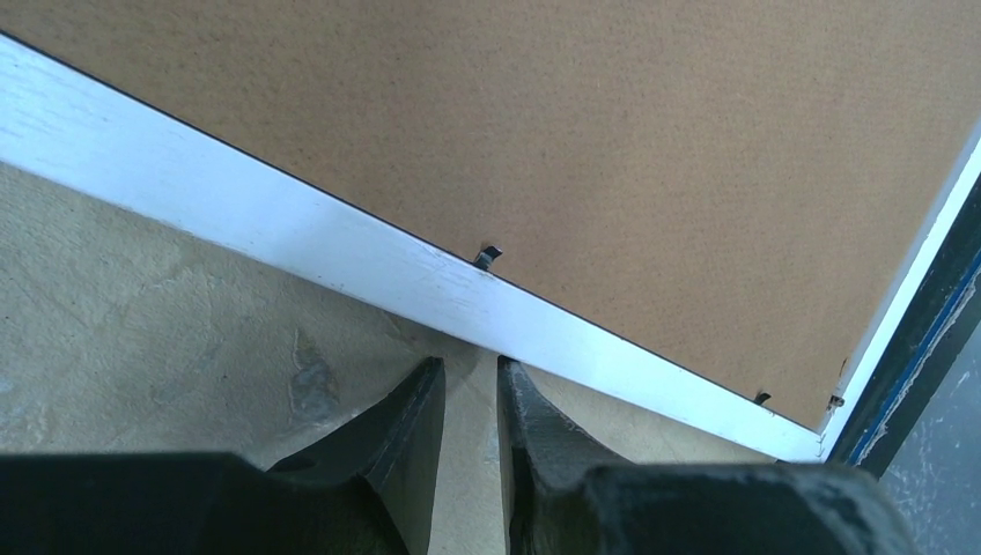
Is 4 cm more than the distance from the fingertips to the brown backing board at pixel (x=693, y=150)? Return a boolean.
False
